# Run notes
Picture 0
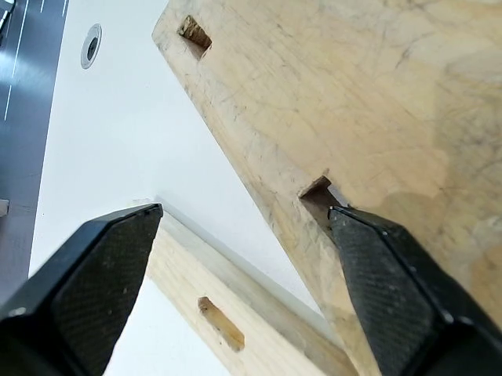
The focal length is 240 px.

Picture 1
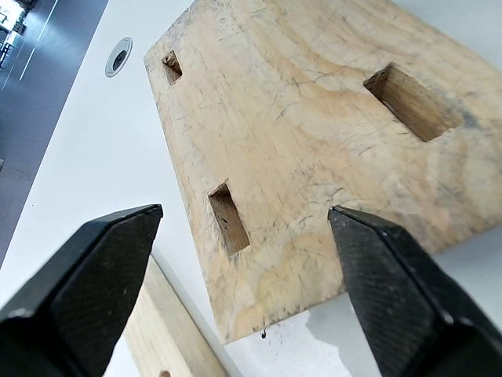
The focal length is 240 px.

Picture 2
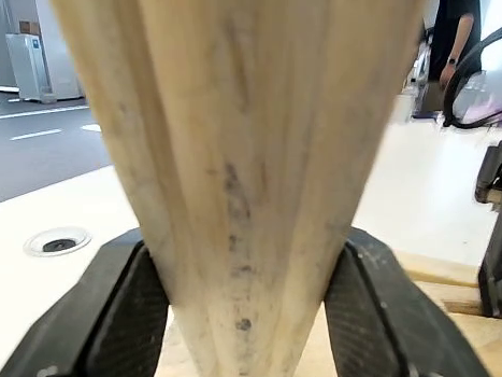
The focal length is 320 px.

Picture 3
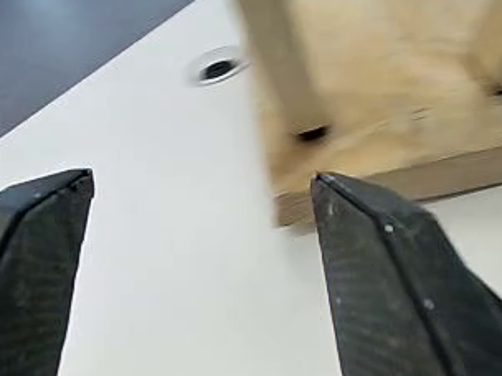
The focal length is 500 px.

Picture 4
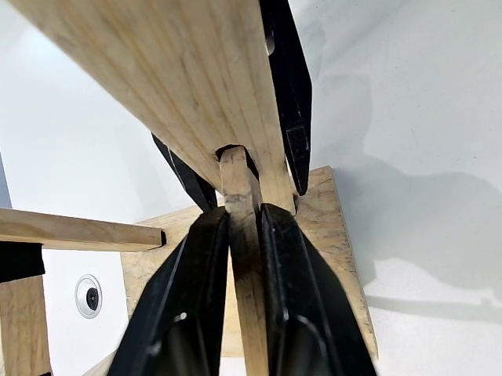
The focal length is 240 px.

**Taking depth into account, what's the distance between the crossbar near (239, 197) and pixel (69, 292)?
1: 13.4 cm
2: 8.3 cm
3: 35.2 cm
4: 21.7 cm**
3

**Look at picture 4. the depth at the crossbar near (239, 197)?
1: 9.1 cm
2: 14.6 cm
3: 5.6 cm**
1

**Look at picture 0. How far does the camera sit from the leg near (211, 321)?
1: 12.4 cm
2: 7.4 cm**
1

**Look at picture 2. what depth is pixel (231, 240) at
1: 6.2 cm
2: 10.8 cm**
1

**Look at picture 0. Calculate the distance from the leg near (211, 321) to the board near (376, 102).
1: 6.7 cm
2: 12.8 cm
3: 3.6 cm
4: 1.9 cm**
2

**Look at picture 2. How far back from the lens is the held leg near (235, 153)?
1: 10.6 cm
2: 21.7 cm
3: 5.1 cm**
3

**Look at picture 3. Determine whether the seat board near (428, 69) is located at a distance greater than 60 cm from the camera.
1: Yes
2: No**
2

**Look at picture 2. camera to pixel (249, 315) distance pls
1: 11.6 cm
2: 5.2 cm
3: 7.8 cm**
3

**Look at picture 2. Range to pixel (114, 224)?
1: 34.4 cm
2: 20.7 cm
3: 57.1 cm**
1

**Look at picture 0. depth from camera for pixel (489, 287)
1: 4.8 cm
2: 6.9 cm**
2

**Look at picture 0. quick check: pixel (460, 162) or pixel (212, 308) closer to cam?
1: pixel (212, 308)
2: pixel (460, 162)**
2

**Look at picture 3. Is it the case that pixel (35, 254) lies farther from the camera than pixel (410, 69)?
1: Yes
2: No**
2

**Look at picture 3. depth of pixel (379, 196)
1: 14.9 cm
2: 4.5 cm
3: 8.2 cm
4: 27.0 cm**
3

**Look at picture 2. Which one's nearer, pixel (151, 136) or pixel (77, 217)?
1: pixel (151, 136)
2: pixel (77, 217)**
1

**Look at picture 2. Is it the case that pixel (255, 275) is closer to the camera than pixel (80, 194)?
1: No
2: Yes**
2

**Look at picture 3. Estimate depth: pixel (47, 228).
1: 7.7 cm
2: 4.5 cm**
1

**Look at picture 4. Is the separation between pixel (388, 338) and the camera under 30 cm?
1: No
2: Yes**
2

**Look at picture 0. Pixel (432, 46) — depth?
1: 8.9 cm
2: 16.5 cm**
1

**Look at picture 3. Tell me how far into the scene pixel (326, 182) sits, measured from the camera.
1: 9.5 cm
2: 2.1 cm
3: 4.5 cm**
1

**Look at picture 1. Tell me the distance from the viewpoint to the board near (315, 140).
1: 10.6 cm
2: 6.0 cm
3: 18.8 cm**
1

